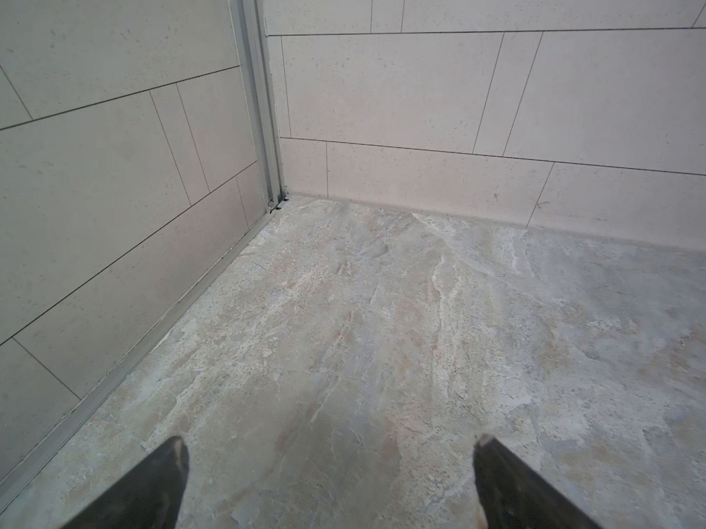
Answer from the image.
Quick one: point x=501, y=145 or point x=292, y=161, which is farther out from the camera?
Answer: The more distant is point x=292, y=161.
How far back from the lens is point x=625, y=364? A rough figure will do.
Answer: 260 mm, roughly.
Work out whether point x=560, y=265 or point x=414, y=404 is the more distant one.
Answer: Point x=560, y=265 is farther.
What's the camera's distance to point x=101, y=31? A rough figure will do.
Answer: Looks like 246 mm.
